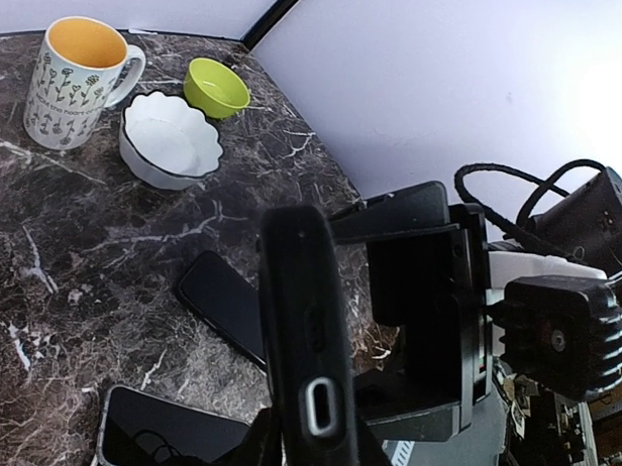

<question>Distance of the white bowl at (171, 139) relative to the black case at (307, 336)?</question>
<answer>427 millimeters.</answer>
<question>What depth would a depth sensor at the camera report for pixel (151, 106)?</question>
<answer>389 millimeters.</answer>
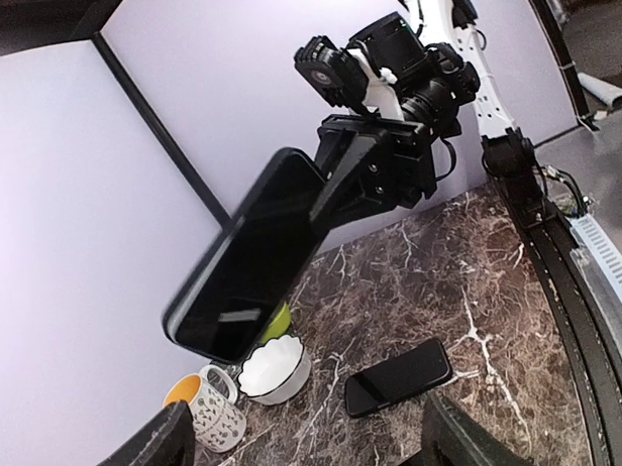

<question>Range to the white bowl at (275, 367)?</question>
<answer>594 millimeters.</answer>
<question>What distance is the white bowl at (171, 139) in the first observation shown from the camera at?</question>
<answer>415 millimeters.</answer>
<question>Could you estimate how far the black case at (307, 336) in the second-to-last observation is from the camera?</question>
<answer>54 millimeters.</answer>
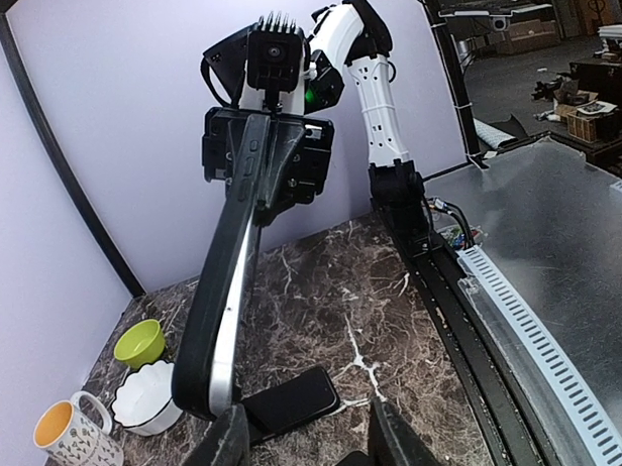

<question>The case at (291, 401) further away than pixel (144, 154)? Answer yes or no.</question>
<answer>No.</answer>
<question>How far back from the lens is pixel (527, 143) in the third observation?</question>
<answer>792 millimeters.</answer>
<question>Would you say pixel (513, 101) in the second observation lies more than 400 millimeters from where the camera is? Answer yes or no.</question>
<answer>Yes.</answer>
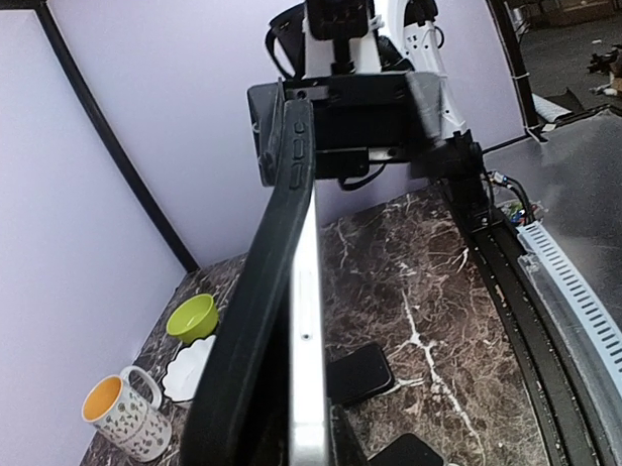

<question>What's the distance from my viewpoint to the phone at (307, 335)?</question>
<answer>72 millimeters.</answer>
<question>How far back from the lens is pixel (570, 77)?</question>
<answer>2858 millimeters.</answer>
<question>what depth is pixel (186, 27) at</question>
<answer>682 millimeters.</answer>
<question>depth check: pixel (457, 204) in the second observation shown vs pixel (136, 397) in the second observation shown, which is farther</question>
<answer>Pixel (457, 204) in the second observation shown.</answer>
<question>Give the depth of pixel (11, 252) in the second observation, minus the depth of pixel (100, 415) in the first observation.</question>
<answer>272 millimeters.</answer>
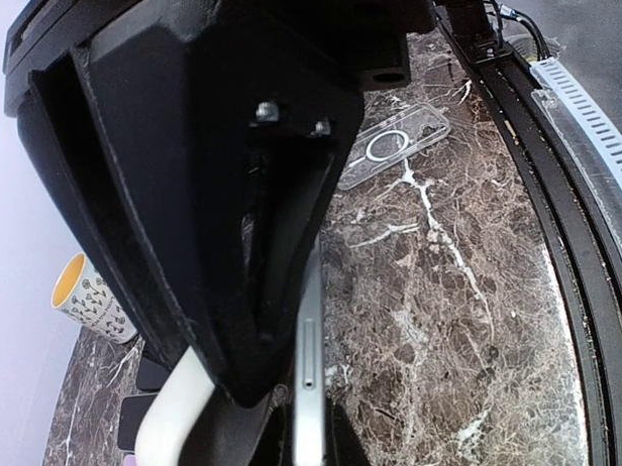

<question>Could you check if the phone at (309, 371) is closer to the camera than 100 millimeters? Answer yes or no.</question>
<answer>Yes.</answer>
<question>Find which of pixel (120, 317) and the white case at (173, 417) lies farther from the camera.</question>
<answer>Pixel (120, 317).</answer>
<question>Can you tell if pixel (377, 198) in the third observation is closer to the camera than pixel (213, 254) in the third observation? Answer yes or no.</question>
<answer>No.</answer>
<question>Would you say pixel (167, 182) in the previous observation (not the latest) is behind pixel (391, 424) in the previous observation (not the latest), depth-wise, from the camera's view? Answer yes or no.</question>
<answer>Yes.</answer>
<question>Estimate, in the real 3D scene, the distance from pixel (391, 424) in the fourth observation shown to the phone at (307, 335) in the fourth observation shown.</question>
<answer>328 millimeters.</answer>
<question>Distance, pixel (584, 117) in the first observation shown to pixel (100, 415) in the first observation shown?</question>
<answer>901 millimeters.</answer>
